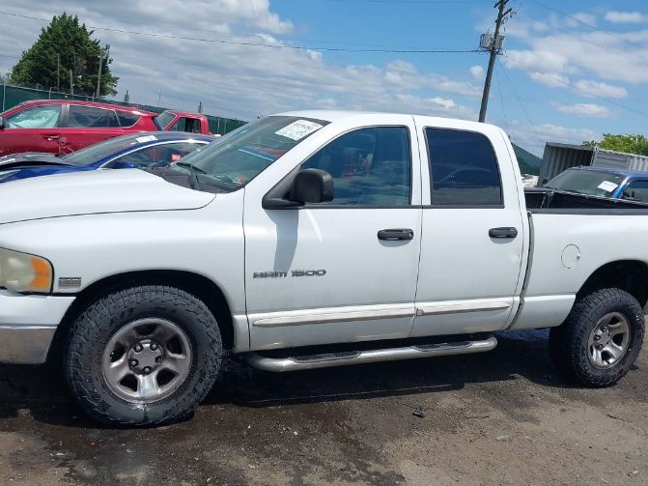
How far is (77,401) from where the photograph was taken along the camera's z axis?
3.92 meters

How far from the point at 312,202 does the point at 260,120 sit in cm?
138

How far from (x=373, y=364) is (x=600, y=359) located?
1.81m

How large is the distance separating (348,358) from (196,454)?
1.14 meters

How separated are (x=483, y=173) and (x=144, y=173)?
2355 mm

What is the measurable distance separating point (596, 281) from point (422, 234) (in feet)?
6.50

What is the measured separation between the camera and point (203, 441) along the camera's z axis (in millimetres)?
4069

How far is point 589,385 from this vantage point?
5.73m

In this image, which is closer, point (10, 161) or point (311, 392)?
point (311, 392)

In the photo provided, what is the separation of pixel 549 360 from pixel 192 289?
3.61 metres

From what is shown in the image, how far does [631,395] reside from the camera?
5812 millimetres

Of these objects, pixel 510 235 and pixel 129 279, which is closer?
pixel 129 279

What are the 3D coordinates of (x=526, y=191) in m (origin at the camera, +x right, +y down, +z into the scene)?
(2.02, -0.51, 7.12)

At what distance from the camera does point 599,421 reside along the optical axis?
16.9 feet

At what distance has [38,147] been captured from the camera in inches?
486

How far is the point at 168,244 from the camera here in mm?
3932

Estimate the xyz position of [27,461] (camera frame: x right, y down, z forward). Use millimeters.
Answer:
(-1514, 1114, 3641)

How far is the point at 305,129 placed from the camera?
464cm

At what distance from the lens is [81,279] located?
12.4 ft

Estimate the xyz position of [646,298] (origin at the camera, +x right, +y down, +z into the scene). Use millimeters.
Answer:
(2659, 453, 5902)

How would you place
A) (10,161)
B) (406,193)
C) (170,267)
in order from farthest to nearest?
(10,161) → (406,193) → (170,267)

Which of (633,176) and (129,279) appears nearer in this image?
(129,279)

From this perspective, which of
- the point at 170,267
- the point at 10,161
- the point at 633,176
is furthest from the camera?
the point at 633,176
